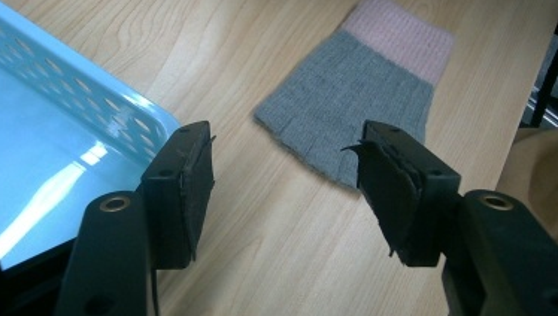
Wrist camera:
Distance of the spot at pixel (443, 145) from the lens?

~25 centimeters.

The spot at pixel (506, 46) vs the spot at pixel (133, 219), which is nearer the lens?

The spot at pixel (133, 219).

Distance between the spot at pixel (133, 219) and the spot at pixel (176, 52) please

~18 centimeters.

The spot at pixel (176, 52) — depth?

~22 centimeters.

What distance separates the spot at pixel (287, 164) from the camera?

~21 centimeters.

